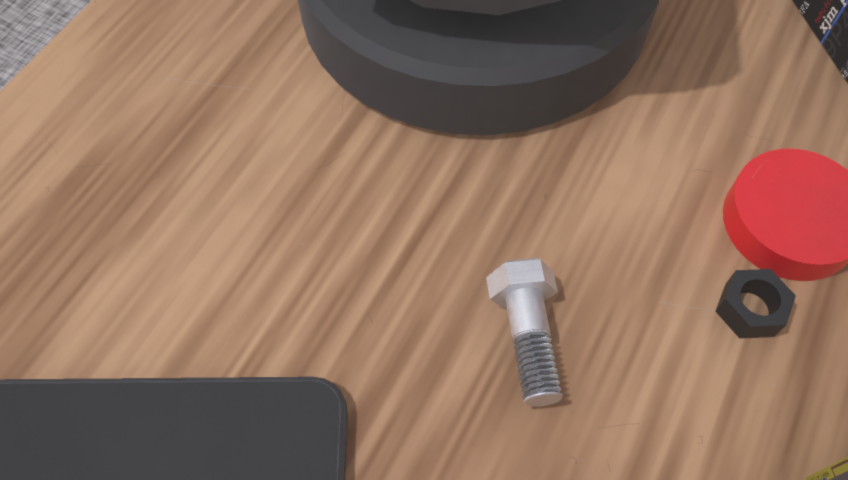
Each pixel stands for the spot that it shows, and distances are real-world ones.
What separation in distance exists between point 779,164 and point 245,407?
0.629 ft

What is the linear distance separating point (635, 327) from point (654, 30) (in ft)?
0.424

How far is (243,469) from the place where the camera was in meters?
0.221

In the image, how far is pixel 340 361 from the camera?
24.5 cm

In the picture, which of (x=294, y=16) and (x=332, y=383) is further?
(x=294, y=16)

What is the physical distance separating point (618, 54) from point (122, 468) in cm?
20.6

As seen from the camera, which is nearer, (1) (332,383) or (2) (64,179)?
(1) (332,383)

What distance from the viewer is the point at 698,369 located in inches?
9.56

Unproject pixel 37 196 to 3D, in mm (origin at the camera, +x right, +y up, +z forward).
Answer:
(-136, 15, 275)

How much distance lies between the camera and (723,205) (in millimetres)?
271

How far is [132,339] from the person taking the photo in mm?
249

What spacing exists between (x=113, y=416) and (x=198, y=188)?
0.085m

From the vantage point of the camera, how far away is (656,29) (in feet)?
1.021

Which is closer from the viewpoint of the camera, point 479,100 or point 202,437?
point 202,437

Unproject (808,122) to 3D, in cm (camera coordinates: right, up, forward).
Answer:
(14.2, 4.3, 28.9)

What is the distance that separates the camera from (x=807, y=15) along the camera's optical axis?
0.310m

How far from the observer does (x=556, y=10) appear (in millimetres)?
269

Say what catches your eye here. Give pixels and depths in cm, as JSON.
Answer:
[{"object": "cap", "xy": [790, 214], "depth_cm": 25.5}, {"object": "nut", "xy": [764, 290], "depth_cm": 25.0}]
